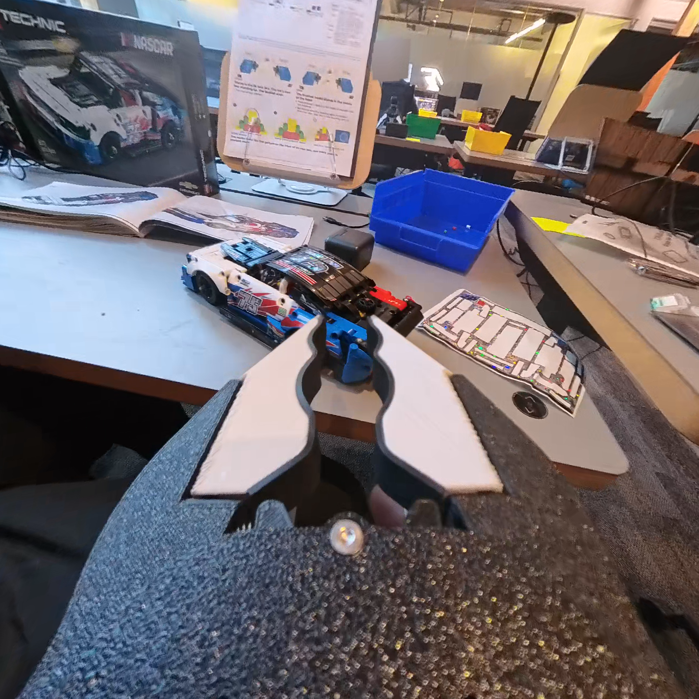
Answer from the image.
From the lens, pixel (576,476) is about 26.0cm away.
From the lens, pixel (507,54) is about 456.2cm away.
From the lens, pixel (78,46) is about 51.6cm away.
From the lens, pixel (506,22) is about 454.0cm away.
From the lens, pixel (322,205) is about 72.5cm away.
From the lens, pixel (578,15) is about 453.2cm away.
